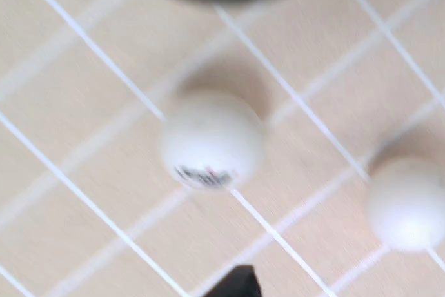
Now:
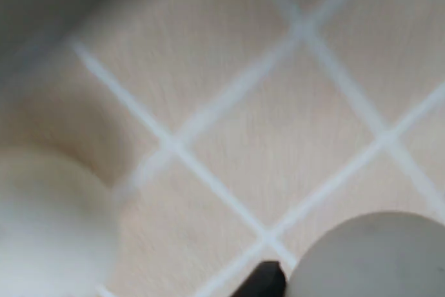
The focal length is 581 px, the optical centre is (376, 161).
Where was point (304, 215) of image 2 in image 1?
[380, 150]
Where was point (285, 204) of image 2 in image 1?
[367, 141]
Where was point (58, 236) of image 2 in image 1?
[228, 133]
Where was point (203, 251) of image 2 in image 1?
[308, 175]
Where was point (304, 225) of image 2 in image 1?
[380, 158]
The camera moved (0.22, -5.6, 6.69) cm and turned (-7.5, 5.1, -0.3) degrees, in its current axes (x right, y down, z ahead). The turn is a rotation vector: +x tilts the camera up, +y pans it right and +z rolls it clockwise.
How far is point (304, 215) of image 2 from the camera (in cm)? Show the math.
Same point in image 1: (380, 150)
Lens distortion: small
Without the rotation = (380, 150) rotated by (7.5, -5.1, 0.3) degrees = (328, 73)
Parallax in y = 73 - 215 = -142 px
Pixels from centre = 73 - 161 = -88 px
Depth = (focal length * move down - pixels from centre * move ahead) / parallax = (581 * (-5.6) - (-88) * 6.69) / (-142) = (-3253.6 - (-588.72)) / (-142) = -2664.88 / (-142) = 18.8 cm
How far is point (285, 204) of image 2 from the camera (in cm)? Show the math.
Same point in image 1: (367, 141)
Lens distortion: small
Without the rotation = (367, 141) rotated by (7.5, -5.1, 0.3) degrees = (315, 64)
Parallax in y = 64 - 204 = -140 px
Pixels from centre = 64 - 161 = -97 px
Depth = (focal length * move down - pixels from centre * move ahead) / parallax = (581 * (-5.6) - (-97) * 6.69) / (-140) = (-3253.6 - (-648.93)) / (-140) = -2604.67 / (-140) = 18.6 cm
